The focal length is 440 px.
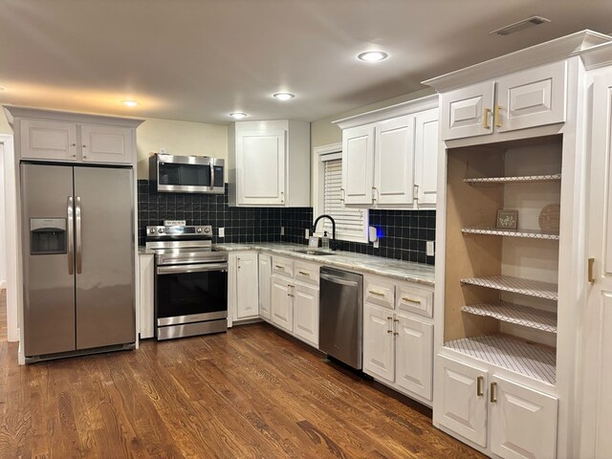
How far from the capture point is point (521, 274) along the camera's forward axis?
278 centimetres

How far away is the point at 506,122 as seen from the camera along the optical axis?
2285 mm

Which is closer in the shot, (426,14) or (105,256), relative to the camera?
(426,14)

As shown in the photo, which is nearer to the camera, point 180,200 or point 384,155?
point 384,155

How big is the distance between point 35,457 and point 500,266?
300cm

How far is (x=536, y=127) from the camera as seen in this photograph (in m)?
2.15

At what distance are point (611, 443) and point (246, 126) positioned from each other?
4382mm

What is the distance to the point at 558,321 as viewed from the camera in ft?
6.89

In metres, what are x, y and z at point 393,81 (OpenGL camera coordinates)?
(0.69, 1.17, -3.50)

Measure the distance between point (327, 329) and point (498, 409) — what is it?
5.71 feet

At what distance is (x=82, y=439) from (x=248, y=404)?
1047mm

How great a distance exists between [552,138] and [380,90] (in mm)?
1714

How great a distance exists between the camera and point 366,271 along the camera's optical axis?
338 cm

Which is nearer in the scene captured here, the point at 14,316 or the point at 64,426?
the point at 64,426

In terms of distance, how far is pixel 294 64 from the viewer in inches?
123

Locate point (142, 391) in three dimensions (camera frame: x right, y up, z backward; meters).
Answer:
(-1.24, -1.22, -3.34)

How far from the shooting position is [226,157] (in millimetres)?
5570

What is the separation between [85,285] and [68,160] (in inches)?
44.9

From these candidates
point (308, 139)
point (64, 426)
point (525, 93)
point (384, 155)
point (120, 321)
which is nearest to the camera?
point (525, 93)

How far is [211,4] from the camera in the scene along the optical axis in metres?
2.18

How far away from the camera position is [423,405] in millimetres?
3102

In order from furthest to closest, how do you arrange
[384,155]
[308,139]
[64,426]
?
[308,139], [384,155], [64,426]

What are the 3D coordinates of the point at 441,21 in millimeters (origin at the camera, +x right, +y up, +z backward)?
(721, 1108, -2359)
